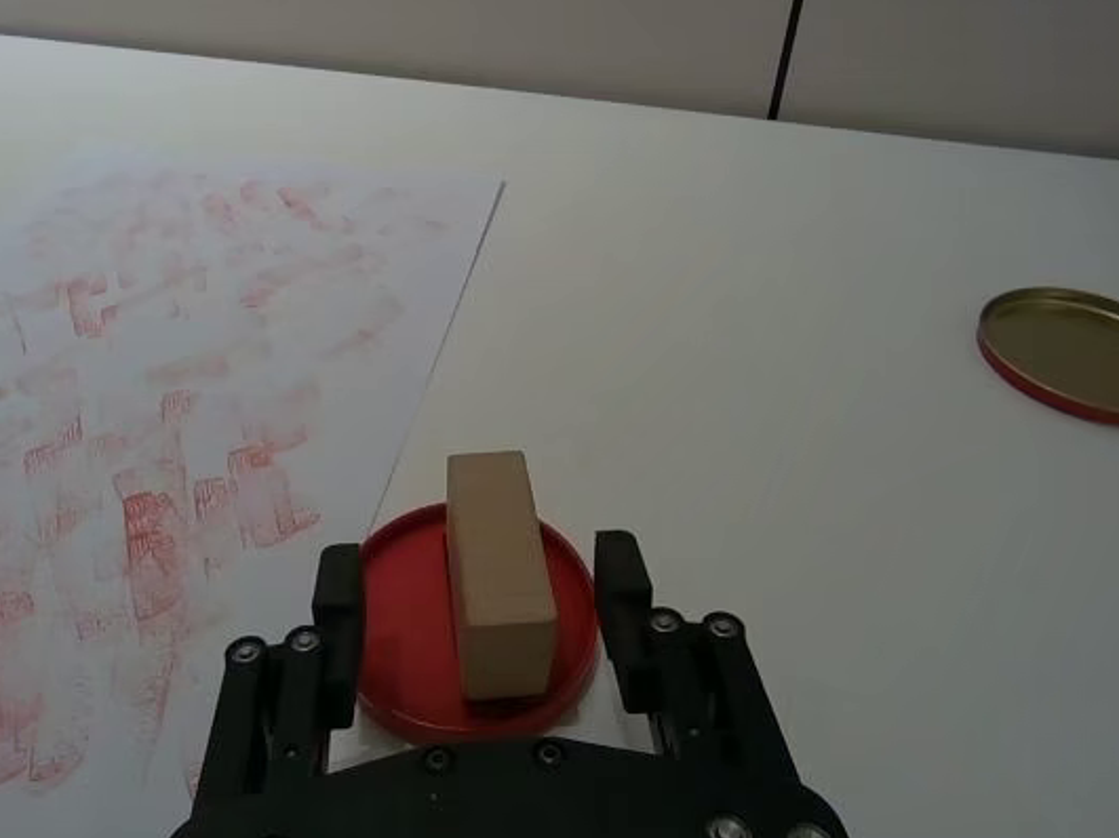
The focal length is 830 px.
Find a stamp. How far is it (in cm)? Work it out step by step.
Position in the image: (500, 569)
Edges: (490, 453), (513, 698)
Size in pixels = √((513 - 490)² + (698 - 453)²) = 246 px
Real size ≈ 5.2 cm
Depth = focal length · real size / size in pixels = 830 · 5.2 / 246 = 17.5 cm
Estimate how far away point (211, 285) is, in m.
0.323
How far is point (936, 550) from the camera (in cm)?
22.3
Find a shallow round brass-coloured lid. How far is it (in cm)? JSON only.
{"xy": [1065, 354], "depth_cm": 27.6}
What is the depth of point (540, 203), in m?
0.363
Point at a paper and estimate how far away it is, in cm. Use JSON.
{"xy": [104, 398], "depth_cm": 27.4}
